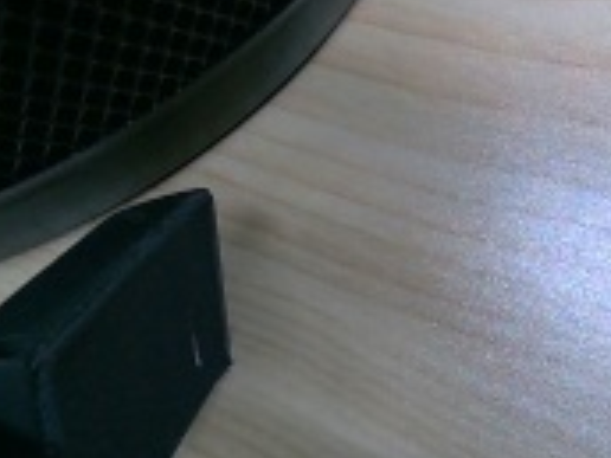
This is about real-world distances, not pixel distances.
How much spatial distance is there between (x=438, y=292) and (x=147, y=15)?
0.051m

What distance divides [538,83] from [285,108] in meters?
0.039

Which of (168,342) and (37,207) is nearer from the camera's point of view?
(168,342)

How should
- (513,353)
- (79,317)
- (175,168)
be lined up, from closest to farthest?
(79,317), (513,353), (175,168)

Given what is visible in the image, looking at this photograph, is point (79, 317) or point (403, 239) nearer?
point (79, 317)

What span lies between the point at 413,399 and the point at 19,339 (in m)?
0.050

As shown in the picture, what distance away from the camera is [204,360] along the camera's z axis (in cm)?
9.7

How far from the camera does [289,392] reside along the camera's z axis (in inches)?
4.02

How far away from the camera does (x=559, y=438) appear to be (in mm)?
93

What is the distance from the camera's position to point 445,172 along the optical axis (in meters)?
0.110

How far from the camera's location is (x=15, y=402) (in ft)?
0.208

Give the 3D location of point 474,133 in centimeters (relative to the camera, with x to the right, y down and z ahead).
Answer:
(2.5, -1.4, 11.2)

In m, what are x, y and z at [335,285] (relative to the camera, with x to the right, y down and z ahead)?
(0.004, 0.008, 0.107)

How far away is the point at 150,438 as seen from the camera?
0.079 metres

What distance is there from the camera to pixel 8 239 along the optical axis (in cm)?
11.2

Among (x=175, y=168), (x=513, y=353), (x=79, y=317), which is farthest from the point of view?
(x=175, y=168)

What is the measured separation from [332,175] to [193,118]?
2.1 centimetres

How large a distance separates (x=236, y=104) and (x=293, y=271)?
0.088ft

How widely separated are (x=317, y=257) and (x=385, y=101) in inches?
1.05

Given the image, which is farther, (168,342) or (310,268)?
(310,268)

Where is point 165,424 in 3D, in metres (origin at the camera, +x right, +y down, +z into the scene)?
(-0.013, 0.019, 0.082)

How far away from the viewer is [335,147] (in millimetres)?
115

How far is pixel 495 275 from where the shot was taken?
0.103m
